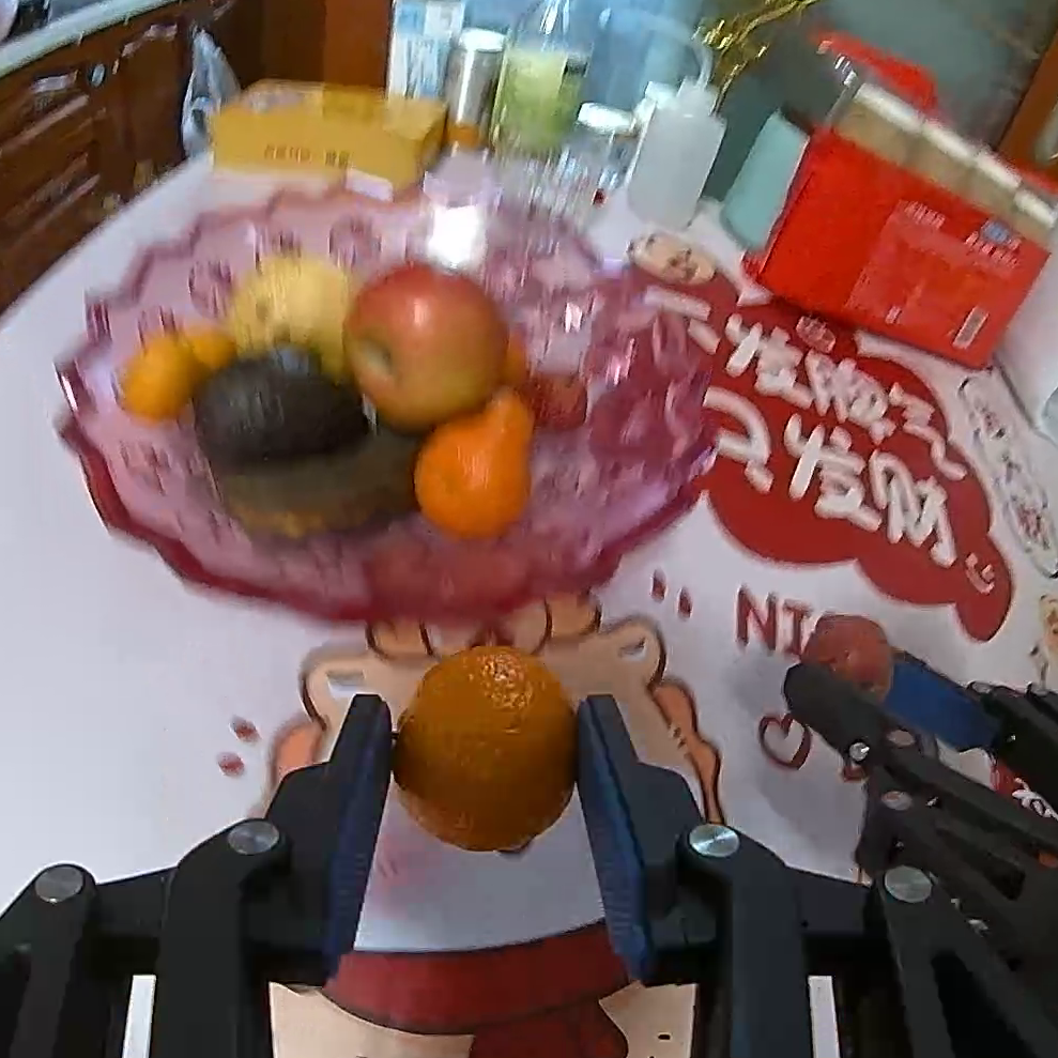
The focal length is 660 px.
Counting pixel columns from the left edge, does the larger orange at (485, 753) sit in a lower-numbered column than the red pack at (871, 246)?
Answer: Yes
If this photo were flipped horizontally, which side would the red pack be on, left or right?
Answer: Left
If the photo is rotated 90 degrees clockwise, which ends up farther left: the larger orange at (485, 753) or the apple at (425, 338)?
Answer: The larger orange
